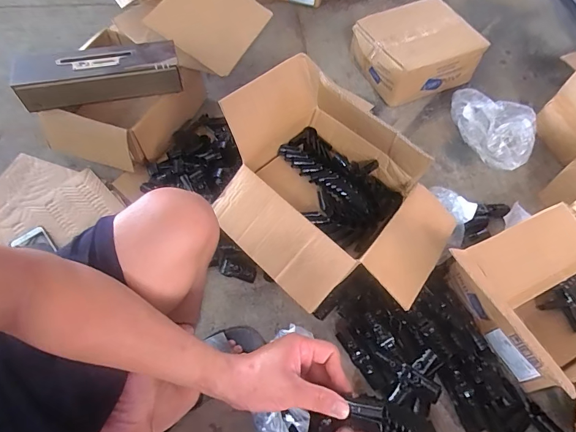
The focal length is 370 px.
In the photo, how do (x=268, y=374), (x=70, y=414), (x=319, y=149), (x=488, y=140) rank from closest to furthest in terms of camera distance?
1. (x=268, y=374)
2. (x=70, y=414)
3. (x=319, y=149)
4. (x=488, y=140)

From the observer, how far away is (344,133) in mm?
927

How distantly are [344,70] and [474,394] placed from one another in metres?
1.028

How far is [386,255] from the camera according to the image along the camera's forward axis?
75.9cm

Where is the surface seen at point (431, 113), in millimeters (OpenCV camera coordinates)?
(449, -324, 1178)

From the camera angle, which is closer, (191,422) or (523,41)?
(191,422)

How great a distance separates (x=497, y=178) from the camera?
1.061 metres

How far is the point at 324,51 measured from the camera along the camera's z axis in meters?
1.307

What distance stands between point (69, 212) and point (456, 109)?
112.2 cm

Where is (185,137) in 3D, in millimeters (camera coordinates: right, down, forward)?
(-298, -227, 1060)

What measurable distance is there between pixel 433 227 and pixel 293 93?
437 millimetres

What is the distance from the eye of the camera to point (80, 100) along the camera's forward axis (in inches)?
38.32

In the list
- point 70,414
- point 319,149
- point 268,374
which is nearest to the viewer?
point 268,374

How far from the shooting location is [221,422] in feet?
2.438

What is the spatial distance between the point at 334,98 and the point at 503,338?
1.977ft

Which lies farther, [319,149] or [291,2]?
[291,2]

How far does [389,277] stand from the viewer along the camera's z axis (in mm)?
747

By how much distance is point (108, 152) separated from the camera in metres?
0.995

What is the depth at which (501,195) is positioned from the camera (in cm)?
104.3

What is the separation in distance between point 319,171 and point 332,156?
0.063 meters

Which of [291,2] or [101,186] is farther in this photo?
[291,2]

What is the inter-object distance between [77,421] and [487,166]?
3.636 feet

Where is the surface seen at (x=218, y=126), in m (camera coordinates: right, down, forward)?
(-0.205, -0.265, 1.087)
